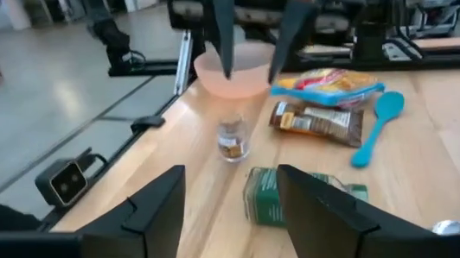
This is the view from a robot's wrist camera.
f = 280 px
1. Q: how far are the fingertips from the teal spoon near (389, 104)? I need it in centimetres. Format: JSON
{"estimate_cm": 39.8}
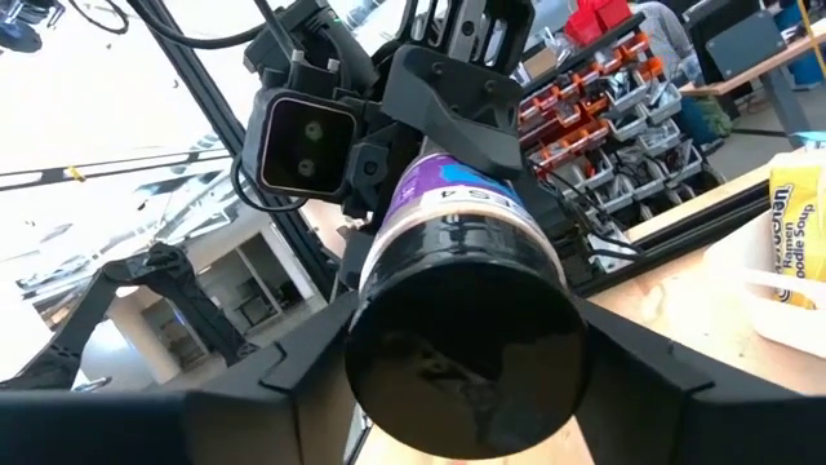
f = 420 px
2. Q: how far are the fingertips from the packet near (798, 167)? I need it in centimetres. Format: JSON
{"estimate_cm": 39.9}
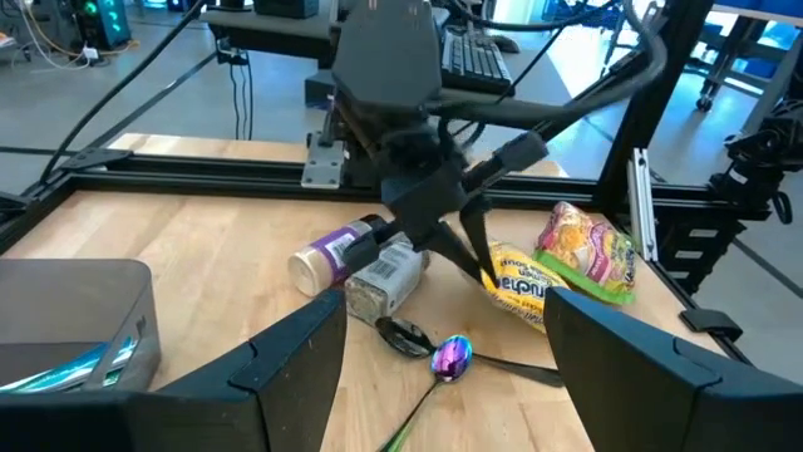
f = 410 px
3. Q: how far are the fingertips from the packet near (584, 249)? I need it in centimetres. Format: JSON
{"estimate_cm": 38.7}
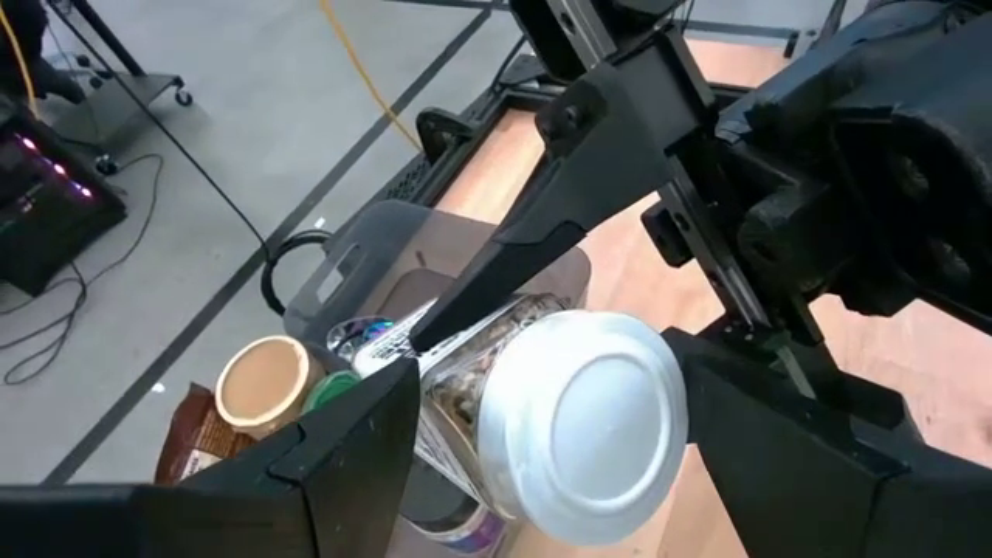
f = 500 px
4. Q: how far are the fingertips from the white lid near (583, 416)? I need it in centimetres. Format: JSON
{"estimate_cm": 1.5}
